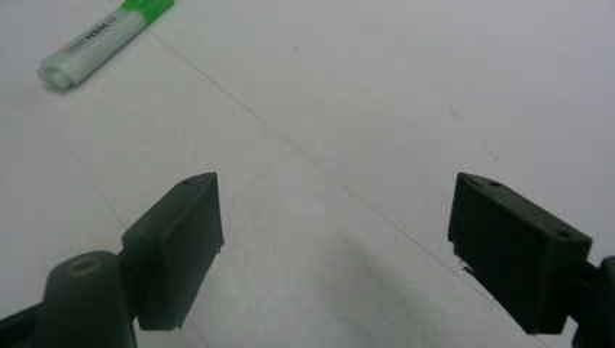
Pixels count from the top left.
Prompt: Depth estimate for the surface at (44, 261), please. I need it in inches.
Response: ~5.7 in.

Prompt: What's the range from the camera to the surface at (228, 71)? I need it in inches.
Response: ~8.5 in.

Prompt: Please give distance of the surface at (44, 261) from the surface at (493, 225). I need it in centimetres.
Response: ~18.4 cm.

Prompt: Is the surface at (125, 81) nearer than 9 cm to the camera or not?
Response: No.

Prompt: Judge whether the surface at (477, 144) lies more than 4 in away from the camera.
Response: Yes.

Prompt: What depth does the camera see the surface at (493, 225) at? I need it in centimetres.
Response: ~7.9 cm.

